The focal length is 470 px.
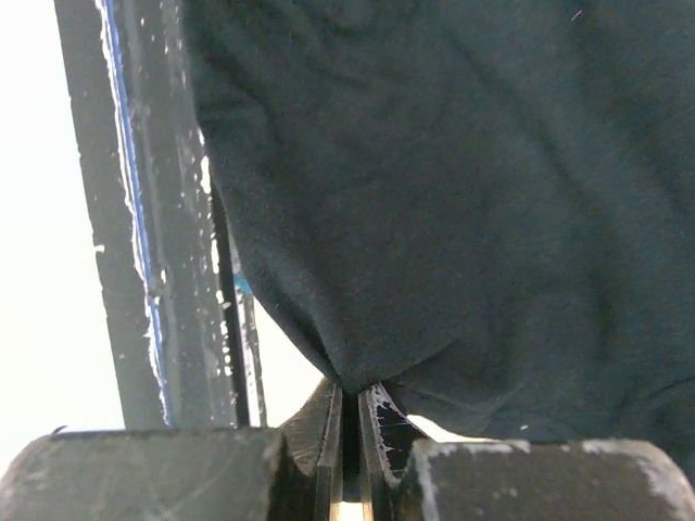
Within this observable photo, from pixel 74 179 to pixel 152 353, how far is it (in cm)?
12.7

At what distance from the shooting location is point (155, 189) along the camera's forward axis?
280 mm

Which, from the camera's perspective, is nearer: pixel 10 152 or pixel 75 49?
pixel 75 49

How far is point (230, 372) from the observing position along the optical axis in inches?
11.15

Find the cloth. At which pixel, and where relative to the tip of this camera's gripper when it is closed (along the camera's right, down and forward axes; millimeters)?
(498, 207), offset (57, -58, 33)

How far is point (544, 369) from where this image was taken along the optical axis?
18.0cm

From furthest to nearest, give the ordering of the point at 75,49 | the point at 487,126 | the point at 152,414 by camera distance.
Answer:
the point at 152,414 → the point at 75,49 → the point at 487,126

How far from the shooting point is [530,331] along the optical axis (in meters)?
0.178

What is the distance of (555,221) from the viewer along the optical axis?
0.173 meters

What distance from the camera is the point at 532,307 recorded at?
0.584 ft

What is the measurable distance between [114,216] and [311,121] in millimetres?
180

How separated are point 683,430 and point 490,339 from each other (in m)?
0.079

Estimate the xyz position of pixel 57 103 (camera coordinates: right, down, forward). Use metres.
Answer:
(-0.188, -0.102, 0.309)

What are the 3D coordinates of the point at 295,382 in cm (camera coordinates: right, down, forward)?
(-2.8, 6.8, 26.1)

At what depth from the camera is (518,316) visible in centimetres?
17.9

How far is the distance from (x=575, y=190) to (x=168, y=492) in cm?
17.1

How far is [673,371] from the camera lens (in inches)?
6.69

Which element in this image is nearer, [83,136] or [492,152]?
[492,152]
